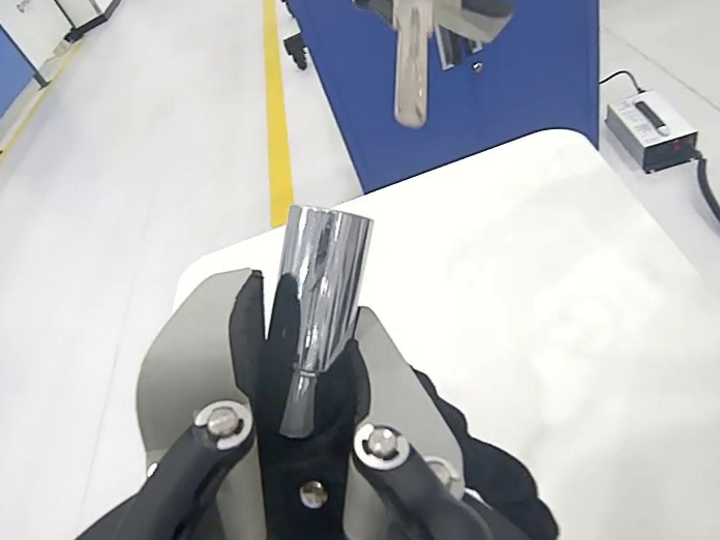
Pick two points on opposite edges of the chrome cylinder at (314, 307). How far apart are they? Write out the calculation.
Actual size ≈ 5.0 cm
Opposite edges: (293, 431), (332, 208)
Size in pixels = √((332 - 293)² + (431 - 208)²) = 226 px
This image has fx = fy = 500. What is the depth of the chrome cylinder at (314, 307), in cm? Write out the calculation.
Distance from the camera = focal length × actual size / size in pixels = 500 × 5.0 / 226 = 11.1 cm
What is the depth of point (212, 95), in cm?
287.2
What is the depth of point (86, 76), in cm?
438.7
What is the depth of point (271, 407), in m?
0.11
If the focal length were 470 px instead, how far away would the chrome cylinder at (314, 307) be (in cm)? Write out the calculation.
Distance from the camera = focal length × actual size / size in pixels = 470 × 5.0 / 226 = 10.4 cm
